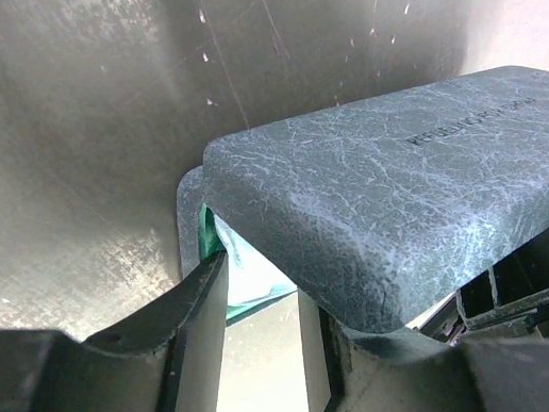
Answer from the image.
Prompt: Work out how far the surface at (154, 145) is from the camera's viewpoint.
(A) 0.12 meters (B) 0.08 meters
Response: (A) 0.12 meters

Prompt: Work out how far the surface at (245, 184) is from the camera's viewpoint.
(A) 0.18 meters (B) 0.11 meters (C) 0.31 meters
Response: (B) 0.11 meters

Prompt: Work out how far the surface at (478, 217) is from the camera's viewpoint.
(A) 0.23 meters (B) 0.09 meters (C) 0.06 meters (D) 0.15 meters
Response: (B) 0.09 meters

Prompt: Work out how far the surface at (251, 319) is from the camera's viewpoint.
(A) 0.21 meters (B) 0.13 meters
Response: (A) 0.21 meters

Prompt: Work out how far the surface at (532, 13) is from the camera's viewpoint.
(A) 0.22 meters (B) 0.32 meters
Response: (A) 0.22 meters

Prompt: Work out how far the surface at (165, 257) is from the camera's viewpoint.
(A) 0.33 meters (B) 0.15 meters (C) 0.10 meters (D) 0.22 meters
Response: (B) 0.15 meters

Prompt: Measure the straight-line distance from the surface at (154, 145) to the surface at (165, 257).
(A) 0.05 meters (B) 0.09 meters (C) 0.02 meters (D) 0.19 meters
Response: (A) 0.05 meters

